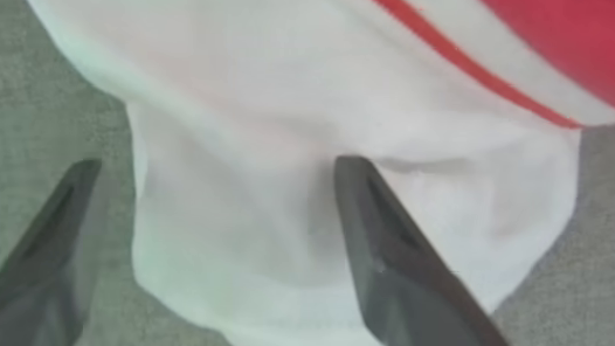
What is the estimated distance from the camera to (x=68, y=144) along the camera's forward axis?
0.388ft

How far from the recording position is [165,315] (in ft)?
0.44

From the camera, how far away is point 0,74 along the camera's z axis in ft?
0.36

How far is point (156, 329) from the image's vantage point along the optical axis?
135 millimetres

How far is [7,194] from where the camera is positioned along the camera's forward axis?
118 millimetres

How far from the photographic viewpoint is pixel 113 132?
120 millimetres

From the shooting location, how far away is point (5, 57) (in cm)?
11.1
